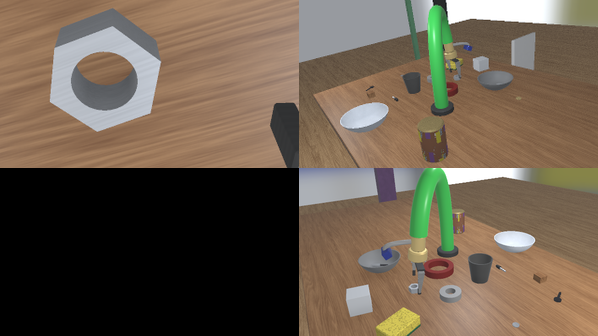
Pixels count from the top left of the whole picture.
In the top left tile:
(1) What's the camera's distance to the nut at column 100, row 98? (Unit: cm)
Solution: 14.5 cm
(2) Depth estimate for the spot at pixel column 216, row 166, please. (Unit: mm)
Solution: 174 mm
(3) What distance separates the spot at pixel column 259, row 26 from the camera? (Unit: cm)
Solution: 14.7 cm
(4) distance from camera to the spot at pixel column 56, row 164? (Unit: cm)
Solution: 16.8 cm
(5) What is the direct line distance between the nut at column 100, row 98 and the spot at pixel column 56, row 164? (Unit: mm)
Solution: 41 mm
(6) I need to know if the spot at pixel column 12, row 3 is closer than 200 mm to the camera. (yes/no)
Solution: Yes
